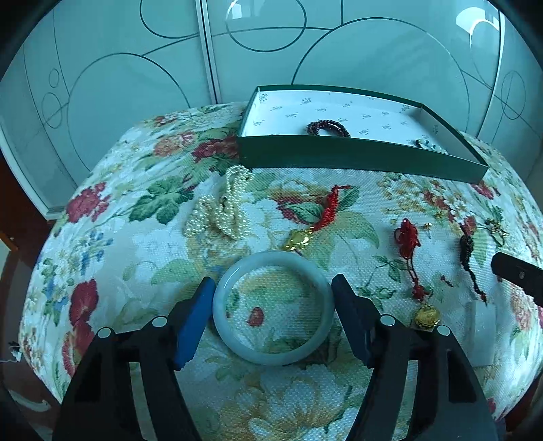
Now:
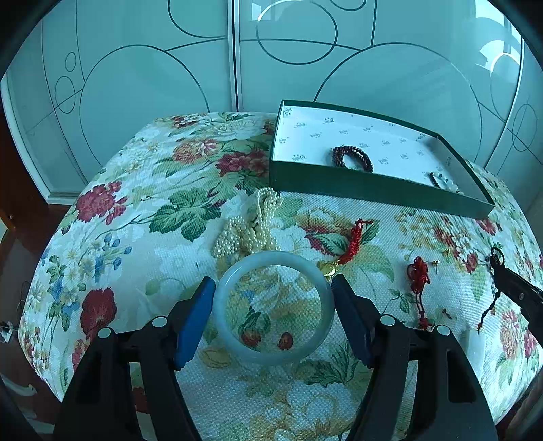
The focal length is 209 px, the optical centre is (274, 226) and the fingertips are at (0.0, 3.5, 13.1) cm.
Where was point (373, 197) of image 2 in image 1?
[351, 164]
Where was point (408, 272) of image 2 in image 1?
[395, 237]
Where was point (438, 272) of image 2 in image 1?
[432, 236]
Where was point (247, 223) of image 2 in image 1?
[217, 201]
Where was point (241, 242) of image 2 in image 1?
[210, 218]
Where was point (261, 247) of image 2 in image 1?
[229, 220]
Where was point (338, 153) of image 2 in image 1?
[314, 128]
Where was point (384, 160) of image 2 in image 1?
[364, 131]
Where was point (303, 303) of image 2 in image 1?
[274, 275]
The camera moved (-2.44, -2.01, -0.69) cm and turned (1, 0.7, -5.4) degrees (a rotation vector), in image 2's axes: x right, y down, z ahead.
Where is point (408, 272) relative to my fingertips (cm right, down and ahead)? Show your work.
Same point in image 1: (395, 237)
Lens distortion: too large to triangulate
Estimated depth ≈ 15.1 cm
Right of the camera ≈ 11.7 cm
Down from the camera ≈ 4.0 cm
Offset = (right, down, depth) − fingertips = (11.7, 4.0, 15.1) − (0.0, 3.5, 13.1) = (11.7, 0.5, 2.0) cm
Between the fingers? no
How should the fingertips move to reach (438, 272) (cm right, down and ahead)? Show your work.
Same point in image 1: (432, 236)
Lens distortion: too large to triangulate
Estimated depth ≈ 14.9 cm
Right of the camera ≈ 15.7 cm
Down from the camera ≈ 4.3 cm
Offset = (right, down, depth) − fingertips = (15.7, 4.3, 14.9) − (0.0, 3.5, 13.1) = (15.7, 0.8, 1.8) cm
Between the fingers? no
